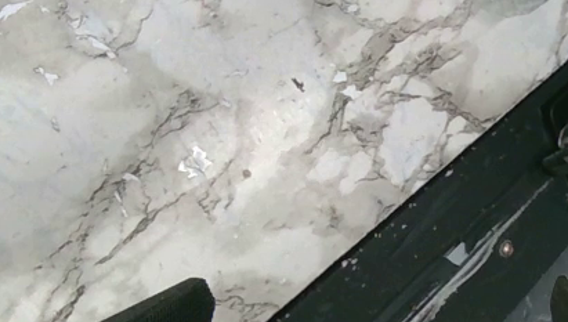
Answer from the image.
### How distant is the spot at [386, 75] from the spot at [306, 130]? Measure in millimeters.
62 mm

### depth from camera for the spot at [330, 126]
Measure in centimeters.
32.7 cm

